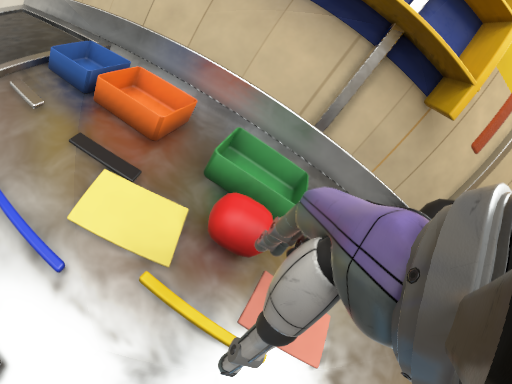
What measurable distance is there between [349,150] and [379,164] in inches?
6.49

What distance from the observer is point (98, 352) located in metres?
0.127

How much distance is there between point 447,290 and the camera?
0.031 meters

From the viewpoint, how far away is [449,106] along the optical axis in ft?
1.887

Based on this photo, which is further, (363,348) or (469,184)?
(469,184)

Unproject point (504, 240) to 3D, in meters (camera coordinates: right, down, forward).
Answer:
(0.047, 0.009, 0.025)

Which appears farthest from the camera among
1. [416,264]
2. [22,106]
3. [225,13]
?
[225,13]

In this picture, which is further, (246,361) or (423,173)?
(423,173)

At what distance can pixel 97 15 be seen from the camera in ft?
1.520

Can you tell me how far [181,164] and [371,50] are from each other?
2.797 ft

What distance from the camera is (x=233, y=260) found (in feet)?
0.894

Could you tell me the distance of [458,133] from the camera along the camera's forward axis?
767 mm

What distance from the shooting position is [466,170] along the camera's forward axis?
0.836 metres

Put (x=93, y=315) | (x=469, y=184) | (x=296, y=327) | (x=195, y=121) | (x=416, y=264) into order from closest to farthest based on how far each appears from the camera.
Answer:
1. (x=416, y=264)
2. (x=296, y=327)
3. (x=93, y=315)
4. (x=195, y=121)
5. (x=469, y=184)

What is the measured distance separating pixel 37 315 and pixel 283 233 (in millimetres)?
223

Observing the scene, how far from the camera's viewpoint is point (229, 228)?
0.793 feet

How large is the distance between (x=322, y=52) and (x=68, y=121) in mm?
880

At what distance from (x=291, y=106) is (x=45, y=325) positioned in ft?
3.308

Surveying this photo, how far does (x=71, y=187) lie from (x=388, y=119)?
1.059 meters

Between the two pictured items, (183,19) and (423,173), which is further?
(423,173)

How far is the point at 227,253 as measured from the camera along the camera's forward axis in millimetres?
275

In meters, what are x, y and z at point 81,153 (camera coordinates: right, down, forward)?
(-0.231, -0.051, 0.244)

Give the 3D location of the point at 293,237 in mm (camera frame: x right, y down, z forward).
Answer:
(33, 40, 201)
